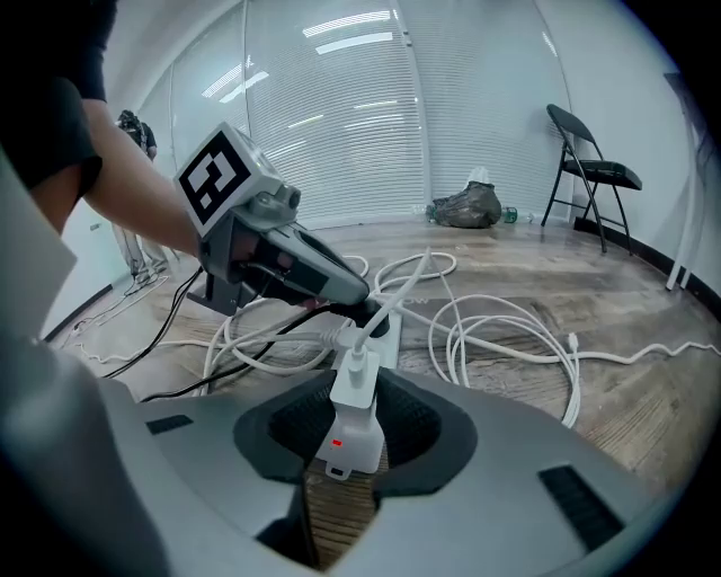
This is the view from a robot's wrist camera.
**Question:** How far is the spot at x=274, y=346 from where the picture was taken? Give it in centimeters.
**Answer:** 21.5cm.

**Question:** How far back from the spot at x=438, y=356 is the spot at x=356, y=215 along the optical axis? Give it in centimeters.
**Answer:** 85.4cm.

**Question:** What's the camera's distance to the spot at x=344, y=311? Give it in centimeters.
**Answer:** 17.3cm.

**Question:** How far is the spot at x=344, y=311 from the spot at x=204, y=314? Give it in centimeters.
**Answer:** 37.0cm.

